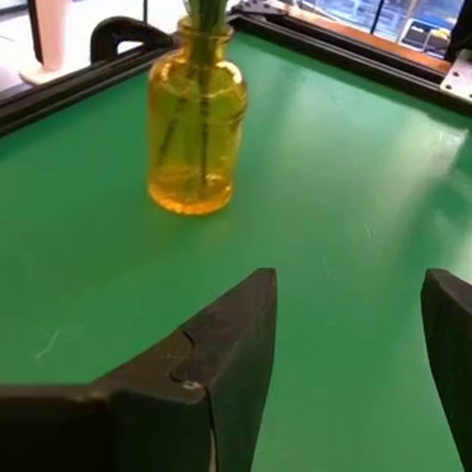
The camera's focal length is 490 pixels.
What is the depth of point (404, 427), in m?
0.264
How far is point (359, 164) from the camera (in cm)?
46.4
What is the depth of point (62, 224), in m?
0.327
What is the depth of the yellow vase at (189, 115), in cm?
31.8
